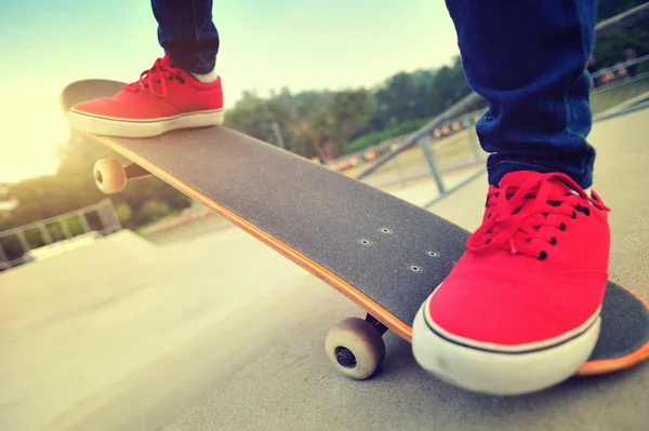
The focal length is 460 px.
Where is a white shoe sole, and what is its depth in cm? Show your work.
Pixel: (501, 363)
Endpoints: (414, 357), (585, 361)
Apparent size = sqrt((585 - 414)^2 + (361 - 357)^2) = 171 px
Actual size ≈ 9.6 cm
Distance from the camera = focal length * actual size / apparent size = 460 * 9.6 / 171 = 25.8 cm
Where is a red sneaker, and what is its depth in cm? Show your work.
Pixel: (520, 291)
Endpoints: (464, 388), (579, 187)
Apparent size = sqrt((579 - 464)^2 + (388 - 187)^2) = 232 px
Actual size ≈ 14.1 cm
Distance from the camera = focal length * actual size / apparent size = 460 * 14.1 / 232 = 28.0 cm
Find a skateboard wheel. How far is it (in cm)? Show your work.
Pixel: (355, 348)
Endpoints: (338, 324), (372, 374)
Apparent size = sqrt((372 - 338)^2 + (374 - 324)^2) = 60 px
Actual size ≈ 5.1 cm
Distance from the camera = focal length * actual size / apparent size = 460 * 5.1 / 60 = 39.1 cm
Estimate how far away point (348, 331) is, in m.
0.392
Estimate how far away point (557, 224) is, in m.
0.301
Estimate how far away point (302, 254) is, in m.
0.415
